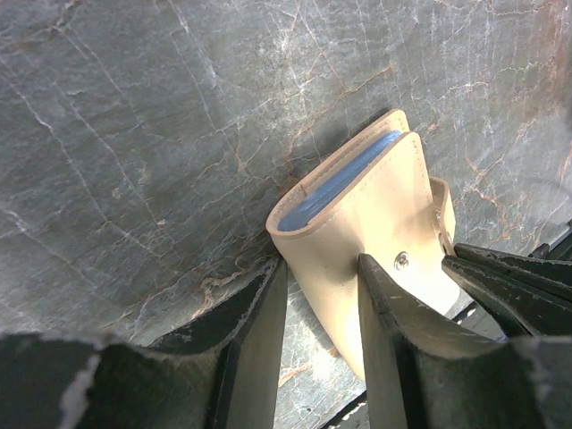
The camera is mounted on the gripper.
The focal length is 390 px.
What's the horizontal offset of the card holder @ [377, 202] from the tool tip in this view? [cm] Looks like 2.2 centimeters to the right.
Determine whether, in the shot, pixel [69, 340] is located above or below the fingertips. Pixel [69, 340] appears below the fingertips in the shot.
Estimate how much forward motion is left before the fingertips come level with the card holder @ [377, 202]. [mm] 15 millimeters from the fingertips.
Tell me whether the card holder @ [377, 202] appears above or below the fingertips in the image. The card holder @ [377, 202] appears above the fingertips in the image.
